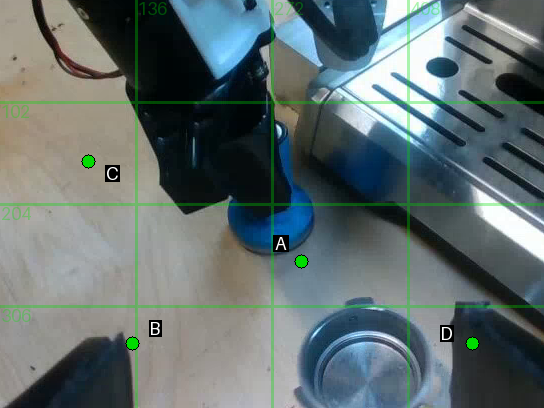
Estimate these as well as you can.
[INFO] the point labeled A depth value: 34.8 centimeters.
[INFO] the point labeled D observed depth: 10.3 centimeters.
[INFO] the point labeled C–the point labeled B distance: 14.3 centimeters.
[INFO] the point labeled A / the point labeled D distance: 24.6 centimeters.
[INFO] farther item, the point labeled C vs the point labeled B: The point labeled C.
